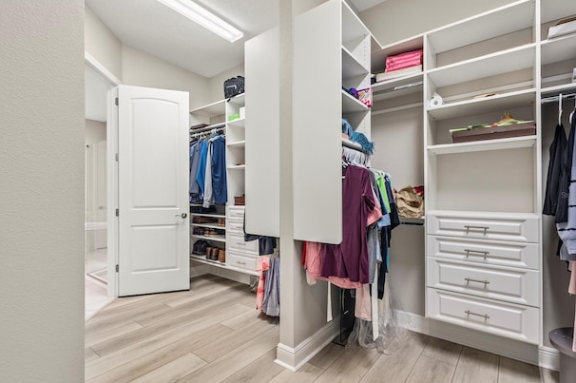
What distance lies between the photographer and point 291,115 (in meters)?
1.81

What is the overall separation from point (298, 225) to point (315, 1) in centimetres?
159

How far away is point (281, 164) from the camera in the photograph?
1.87m

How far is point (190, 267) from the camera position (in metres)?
3.84

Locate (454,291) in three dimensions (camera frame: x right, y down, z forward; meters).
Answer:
(1.12, 0.67, 1.84)

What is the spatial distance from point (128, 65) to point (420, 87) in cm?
332

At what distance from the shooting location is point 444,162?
2166 mm

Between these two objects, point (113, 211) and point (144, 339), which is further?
point (113, 211)

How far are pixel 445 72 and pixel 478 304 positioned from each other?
5.19ft

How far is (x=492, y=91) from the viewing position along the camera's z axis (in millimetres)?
1987

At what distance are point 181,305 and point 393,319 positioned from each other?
6.68 ft

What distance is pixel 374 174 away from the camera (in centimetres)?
184

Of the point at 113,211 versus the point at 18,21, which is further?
the point at 113,211

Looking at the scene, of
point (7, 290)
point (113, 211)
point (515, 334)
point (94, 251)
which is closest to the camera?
point (7, 290)

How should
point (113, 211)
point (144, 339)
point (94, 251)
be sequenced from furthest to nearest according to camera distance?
point (94, 251), point (113, 211), point (144, 339)

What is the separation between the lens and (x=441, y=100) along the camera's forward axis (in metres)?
1.95

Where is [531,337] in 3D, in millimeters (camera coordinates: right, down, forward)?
(1427, 857, 1598)

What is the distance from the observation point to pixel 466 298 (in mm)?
1806

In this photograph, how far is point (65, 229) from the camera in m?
0.76

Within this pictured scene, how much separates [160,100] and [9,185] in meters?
2.95

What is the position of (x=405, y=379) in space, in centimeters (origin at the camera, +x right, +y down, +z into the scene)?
(70, 112, 164)

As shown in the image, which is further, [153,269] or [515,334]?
[153,269]

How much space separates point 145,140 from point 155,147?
126mm
